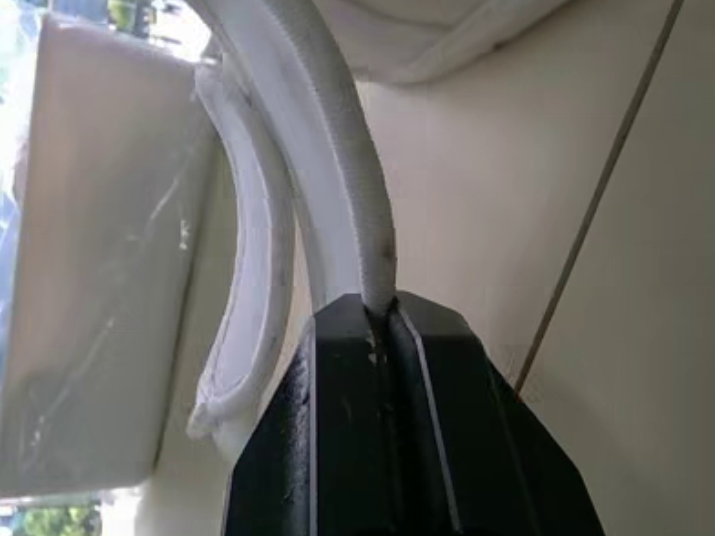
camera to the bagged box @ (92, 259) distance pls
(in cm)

37.1

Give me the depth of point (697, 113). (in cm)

11.1

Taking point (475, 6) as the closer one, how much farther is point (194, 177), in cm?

23.9

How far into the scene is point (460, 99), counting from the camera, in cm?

17.9

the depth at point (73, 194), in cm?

35.2

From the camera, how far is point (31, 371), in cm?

37.1

